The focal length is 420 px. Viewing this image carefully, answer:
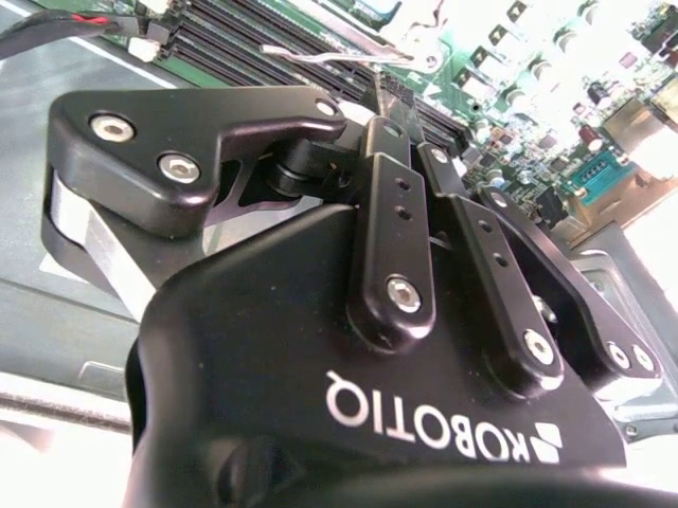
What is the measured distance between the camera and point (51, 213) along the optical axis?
0.08 metres

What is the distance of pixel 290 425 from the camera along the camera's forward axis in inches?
1.89

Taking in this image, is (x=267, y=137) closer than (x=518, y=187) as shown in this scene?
Yes

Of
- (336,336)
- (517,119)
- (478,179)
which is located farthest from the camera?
(478,179)

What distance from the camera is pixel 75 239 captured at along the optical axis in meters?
0.08

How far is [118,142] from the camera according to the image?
6.7 cm

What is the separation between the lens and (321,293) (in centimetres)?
6.5

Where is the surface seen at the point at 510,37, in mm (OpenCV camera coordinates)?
(70, -88, 171)

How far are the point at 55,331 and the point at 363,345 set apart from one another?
0.08 m

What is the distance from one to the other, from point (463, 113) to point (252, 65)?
99 millimetres

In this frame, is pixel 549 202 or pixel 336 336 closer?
pixel 336 336

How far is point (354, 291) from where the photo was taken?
0.07m

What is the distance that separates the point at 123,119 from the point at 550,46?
175 millimetres

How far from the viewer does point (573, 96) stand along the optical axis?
7.52 inches

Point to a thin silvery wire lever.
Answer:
(339, 58)

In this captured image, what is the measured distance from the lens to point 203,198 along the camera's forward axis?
6.9 cm

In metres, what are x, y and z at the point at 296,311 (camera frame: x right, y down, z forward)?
(-0.006, 0.008, 0.061)
